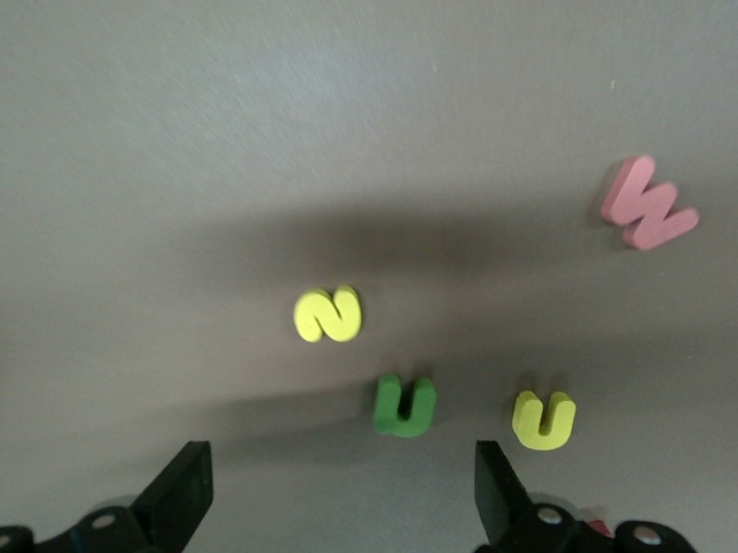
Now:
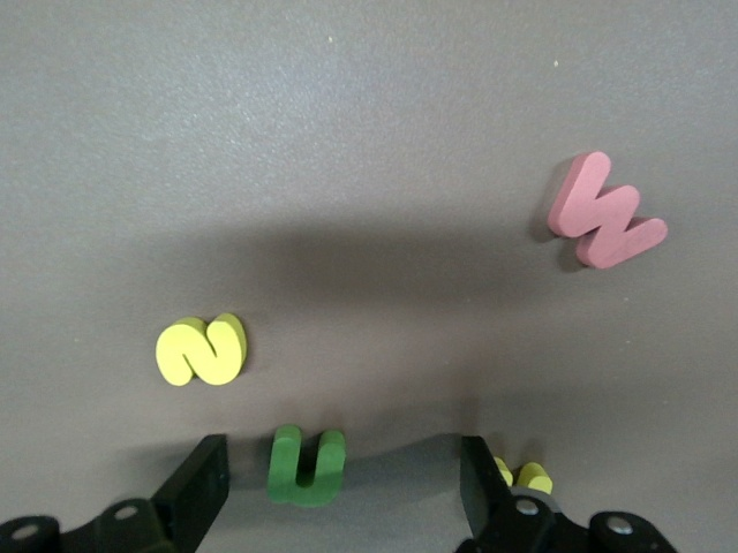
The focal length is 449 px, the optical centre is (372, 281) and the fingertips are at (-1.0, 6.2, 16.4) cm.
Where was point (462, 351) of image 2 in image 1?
[529, 315]
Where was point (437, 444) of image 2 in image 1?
[506, 387]
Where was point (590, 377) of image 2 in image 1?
[630, 336]
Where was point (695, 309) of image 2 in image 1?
[719, 282]
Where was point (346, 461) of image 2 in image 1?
[436, 401]
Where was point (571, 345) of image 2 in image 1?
[616, 310]
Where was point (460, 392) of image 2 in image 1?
[526, 346]
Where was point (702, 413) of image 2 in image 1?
[721, 366]
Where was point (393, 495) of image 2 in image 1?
[470, 430]
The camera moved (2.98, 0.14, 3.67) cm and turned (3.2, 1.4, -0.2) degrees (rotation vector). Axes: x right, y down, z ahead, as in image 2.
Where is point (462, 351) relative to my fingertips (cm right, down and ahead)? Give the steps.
Same point in image 1: (529, 315)
Lens distortion: small
Corrected for the turn = (529, 315) rotated by (-3.2, -1.4, 0.2) degrees = (517, 340)
Disparity in x = 517 − 462 = 55 px
Pixels from centre = 517 − 372 = 145 px
Depth = (focal length × move right − pixels from centre × move ahead) ÷ disparity = (449 × 2.98 − 145 × 3.67) ÷ 55 = (1338.02 − 532.15) ÷ 55 = 805.87 ÷ 55 = 14.7 cm
Right of the camera = (x − centre x) × depth ÷ focal length = (462 − 372) × 14.7 ÷ 449 = 2.9 cm
Down from the camera = (y − centre y) × depth ÷ focal length = (351 − 281) × 14.7 ÷ 449 = 2.3 cm
From the fingertips = (right, down, depth) − fingertips = (2.9, 2.3, 14.7) − (-1.0, 6.2, 16.4) = (3.9, -3.9, -1.7) cm
Between the fingers? no
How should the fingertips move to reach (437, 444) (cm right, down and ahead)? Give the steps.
Same point in image 1: (506, 387)
Lens distortion: small
Corrected for the turn = (506, 387) rotated by (-3.2, -1.4, 0.2) degrees = (496, 413)
Disparity in x = 496 − 437 = 59 px
Pixels from centre = 496 − 372 = 124 px
Depth = (focal length × move right − pixels from centre × move ahead) ÷ disparity = (449 × 2.98 − 124 × 3.67) ÷ 59 = (1338.02 − 455.08) ÷ 59 = 882.94 ÷ 59 = 15.0 cm
Right of the camera = (x − centre x) × depth ÷ focal length = (437 − 372) × 15.0 ÷ 449 = 2.2 cm
Down from the camera = (y − centre y) × depth ÷ focal length = (444 − 281) × 15.0 ÷ 449 = 5.4 cm
From the fingertips = (right, down, depth) − fingertips = (2.2, 5.4, 15.0) − (-1.0, 6.2, 16.4) = (3.2, -0.8, -1.4) cm
Between the fingers? maybe
